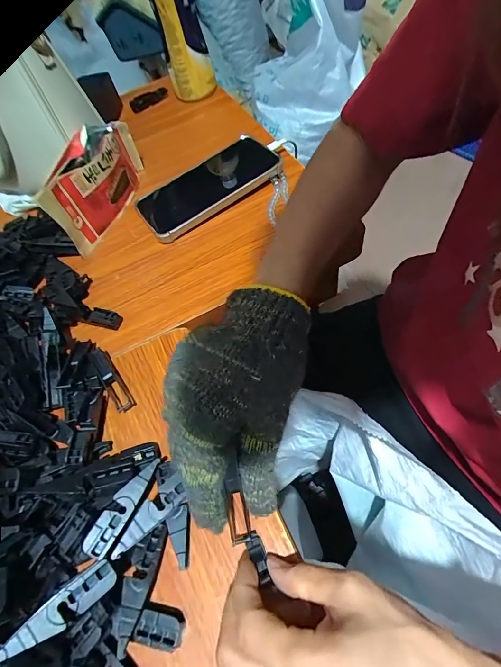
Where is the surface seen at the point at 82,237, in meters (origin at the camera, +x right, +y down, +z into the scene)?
(-0.185, -0.106, 0.390)

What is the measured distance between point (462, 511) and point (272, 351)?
177mm

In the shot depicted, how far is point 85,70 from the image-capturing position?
3.932 ft

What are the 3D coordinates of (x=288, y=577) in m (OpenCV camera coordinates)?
(0.021, 0.137, 0.199)

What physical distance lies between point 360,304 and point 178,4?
1.469 ft

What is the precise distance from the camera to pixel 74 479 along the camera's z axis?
0.239 meters

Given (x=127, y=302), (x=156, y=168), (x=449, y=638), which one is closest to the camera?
(x=449, y=638)

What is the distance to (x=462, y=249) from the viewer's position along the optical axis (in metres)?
0.280

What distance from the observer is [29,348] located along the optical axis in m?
0.304

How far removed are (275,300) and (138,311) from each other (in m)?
0.178

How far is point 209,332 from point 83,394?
14.1cm

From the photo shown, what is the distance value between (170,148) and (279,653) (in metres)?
0.548

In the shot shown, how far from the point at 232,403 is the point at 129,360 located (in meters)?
0.161

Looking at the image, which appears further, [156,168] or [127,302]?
[156,168]

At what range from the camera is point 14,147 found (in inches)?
20.88

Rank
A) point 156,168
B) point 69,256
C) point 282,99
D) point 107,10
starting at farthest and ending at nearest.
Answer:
point 282,99
point 107,10
point 156,168
point 69,256

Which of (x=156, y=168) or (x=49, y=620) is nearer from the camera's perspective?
(x=49, y=620)

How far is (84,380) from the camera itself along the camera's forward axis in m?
0.301

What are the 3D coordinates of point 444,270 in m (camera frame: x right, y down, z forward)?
(0.168, -0.055, 0.307)

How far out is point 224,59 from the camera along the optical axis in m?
1.707

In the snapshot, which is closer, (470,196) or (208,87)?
(470,196)

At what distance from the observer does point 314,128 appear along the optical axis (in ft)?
3.046

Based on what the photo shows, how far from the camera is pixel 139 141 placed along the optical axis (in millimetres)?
510
